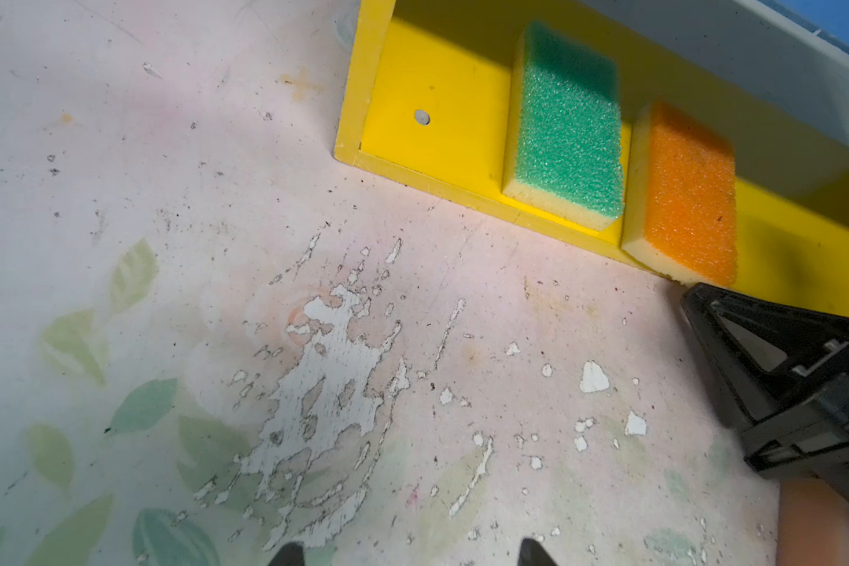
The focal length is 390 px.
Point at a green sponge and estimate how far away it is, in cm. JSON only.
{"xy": [562, 172], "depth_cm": 22.0}
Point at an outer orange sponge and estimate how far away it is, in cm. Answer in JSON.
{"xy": [678, 220], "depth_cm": 23.8}
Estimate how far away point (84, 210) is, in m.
0.172
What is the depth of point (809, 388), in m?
0.185
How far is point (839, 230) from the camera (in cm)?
33.2
